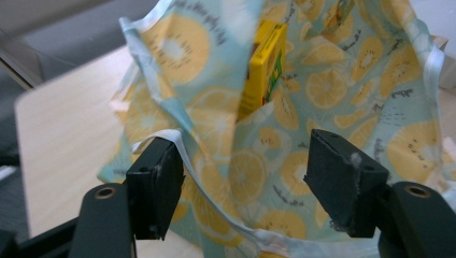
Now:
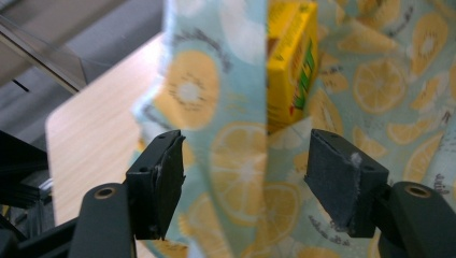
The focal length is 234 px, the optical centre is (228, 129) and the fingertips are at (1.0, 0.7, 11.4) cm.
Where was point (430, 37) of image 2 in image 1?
[370, 54]
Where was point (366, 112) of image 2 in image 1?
[317, 108]
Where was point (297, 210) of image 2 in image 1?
[264, 179]
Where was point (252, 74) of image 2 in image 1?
[240, 53]
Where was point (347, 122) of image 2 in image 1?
[302, 115]
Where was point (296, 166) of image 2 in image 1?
[261, 137]
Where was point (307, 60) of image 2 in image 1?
[277, 65]
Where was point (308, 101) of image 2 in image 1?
[271, 94]
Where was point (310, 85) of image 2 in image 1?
[274, 84]
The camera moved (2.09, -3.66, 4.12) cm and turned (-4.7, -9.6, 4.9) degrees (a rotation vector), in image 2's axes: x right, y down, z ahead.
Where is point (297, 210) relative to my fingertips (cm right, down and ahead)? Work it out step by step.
Match in image 1: (264, 179)
Lens distortion: small
Corrected for the turn = (264, 179) rotated by (4.7, 9.6, -4.9) degrees = (308, 156)
Disparity in y = 156 − 210 = -54 px
Pixels from centre = 156 − 129 = 27 px
Depth = (focal length × move down − pixels from centre × move ahead) ÷ disparity = (234 × (-3.66) − 27 × 4.12) ÷ (-54) = (-856.44 − 111.24) ÷ (-54) = -967.68 ÷ (-54) = 17.9 cm
Right of the camera = (x − centre x) × depth ÷ focal length = (297 − 228) × 17.9 ÷ 234 = 5.3 cm
Down from the camera = (y − centre y) × depth ÷ focal length = (210 − 129) × 17.9 ÷ 234 = 6.2 cm
From the fingertips = (right, down, depth) − fingertips = (5.3, 6.2, 17.9) − (1.0, 0.7, 11.4) = (4.3, 5.5, 6.5) cm
Between the fingers? no
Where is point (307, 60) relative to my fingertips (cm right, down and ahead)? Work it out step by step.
Match in image 1: (277, 65)
Lens distortion: small
Corrected for the turn = (277, 65) rotated by (4.7, 9.6, -4.9) degrees = (315, 34)
Disparity in y = 34 − 60 = -26 px
Pixels from centre = 34 − 129 = -95 px
Depth = (focal length × move down − pixels from centre × move ahead) ÷ disparity = (234 × (-3.66) − (-95) × 4.12) ÷ (-26) = (-856.44 − (-391.4)) ÷ (-26) = -465.04 ÷ (-26) = 17.9 cm
Right of the camera = (x − centre x) × depth ÷ focal length = (307 − 228) × 17.9 ÷ 234 = 6.0 cm
Down from the camera = (y − centre y) × depth ÷ focal length = (60 − 129) × 17.9 ÷ 234 = -5.3 cm
From the fingertips = (right, down, depth) − fingertips = (6.0, -5.3, 17.9) − (1.0, 0.7, 11.4) = (5.0, -6.0, 6.5) cm
Between the fingers? no
